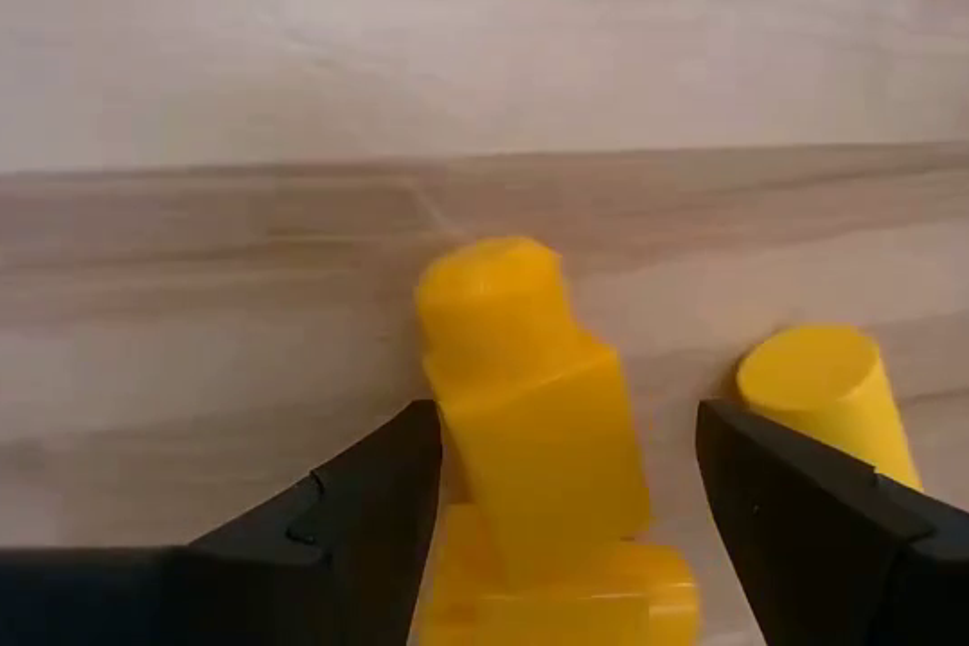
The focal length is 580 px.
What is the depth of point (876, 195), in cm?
14.0
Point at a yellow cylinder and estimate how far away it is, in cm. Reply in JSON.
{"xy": [811, 375], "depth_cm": 13.0}
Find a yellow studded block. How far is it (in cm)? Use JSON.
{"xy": [527, 382], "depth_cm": 9.7}
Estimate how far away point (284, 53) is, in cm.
9.7
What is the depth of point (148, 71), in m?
0.092
